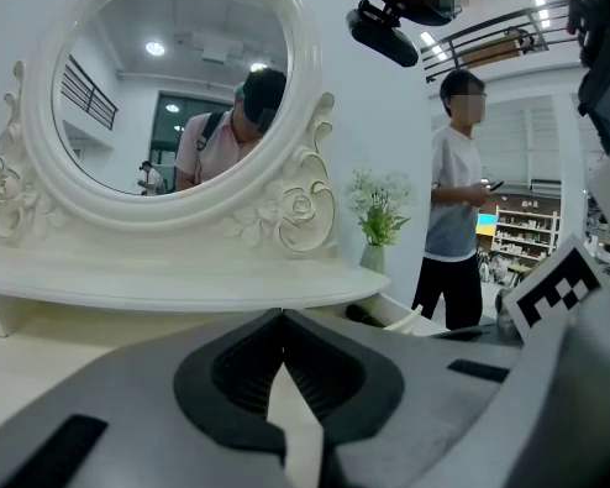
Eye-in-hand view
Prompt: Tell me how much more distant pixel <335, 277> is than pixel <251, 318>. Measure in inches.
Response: ~7.4 inches

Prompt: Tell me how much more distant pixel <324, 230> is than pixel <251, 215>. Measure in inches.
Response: ~2.8 inches

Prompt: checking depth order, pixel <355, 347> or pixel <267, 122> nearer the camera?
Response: pixel <355, 347>

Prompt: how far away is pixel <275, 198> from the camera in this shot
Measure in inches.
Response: ~11.9 inches

